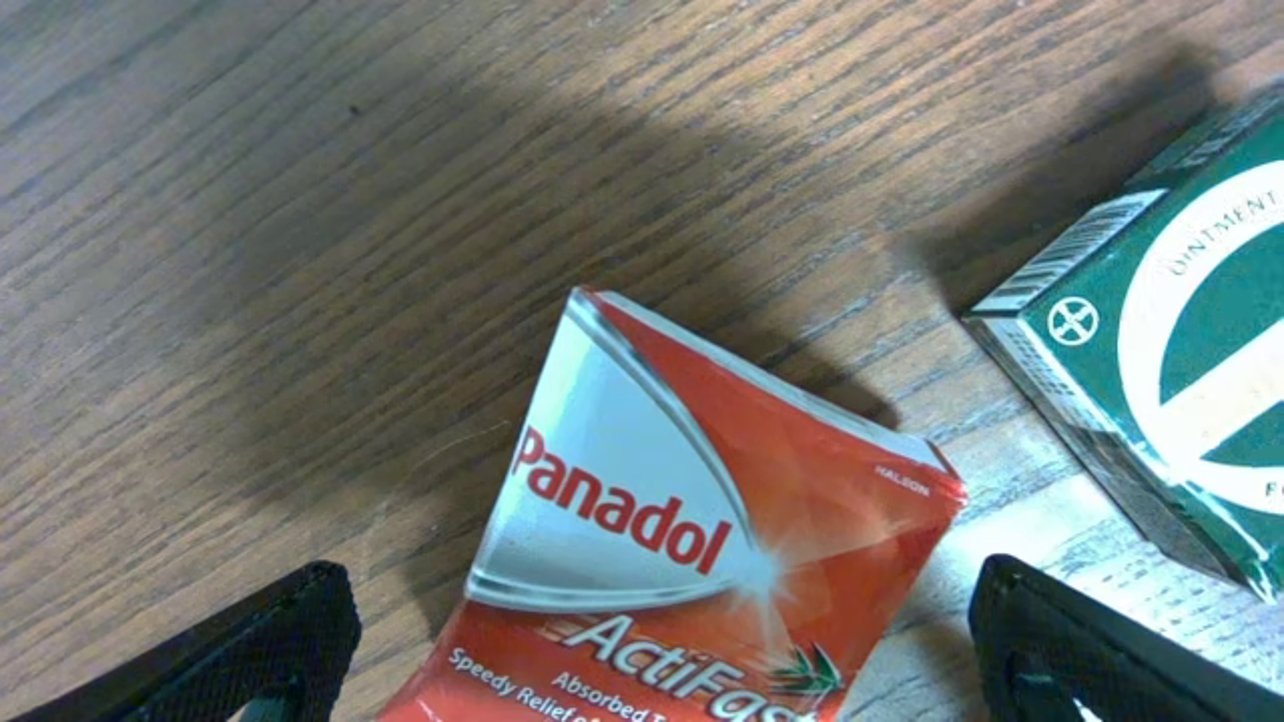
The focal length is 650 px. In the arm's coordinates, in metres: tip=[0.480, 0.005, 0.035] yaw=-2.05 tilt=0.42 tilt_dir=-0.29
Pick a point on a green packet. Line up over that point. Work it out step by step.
Green packet: at (1130, 329)
Spot straight below the gripper: (646, 569)
Error right in the image ≈ 0.077 m
Error up in the image ≈ 0.040 m
Image right, in the arm's axes = (cos(yaw), sin(yaw)) = (cos(-2.05), sin(-2.05)) = (-0.461, -0.887)
Image up, in the arm's axes = (-sin(yaw), cos(yaw)) = (0.887, -0.461)
Move = error right × image right + error up × image up = 0.077 × (-0.461, -0.887) + 0.040 × (0.887, -0.461) = (0.000, -0.087) m
Target = tip + move = (0.480, 0.005) + (0.000, -0.087) = (0.480, -0.082) m
Distance to move = √(0.000² + (-0.087)²) = 0.087 m
Lined up before moving (within 0.02 m)? 0.087 ≥ 0.02, so no
